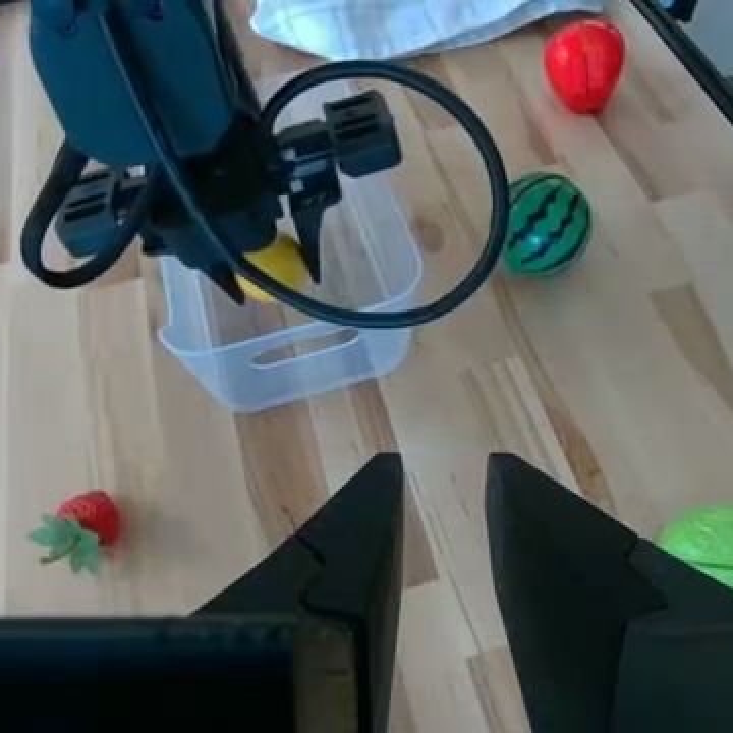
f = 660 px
Give the sideways, vertical and forward/back distances from the fingertips to the strawberry. Answer in a sentence.
Your fingertips get to the strawberry if you move the hand 6.7in to the left, 5.2in down and 7.4in forward.
how far in front of the tool tip is the striped watermelon, along the approach
Answer in a sentence.
The forward distance from the fingertips along the tool axis to the striped watermelon is 12.0in.
I need to line up with the striped watermelon. How far sideways? Answer in a sentence.
To line the gripper up with the striped watermelon, it needs to move 3.1in to the right.
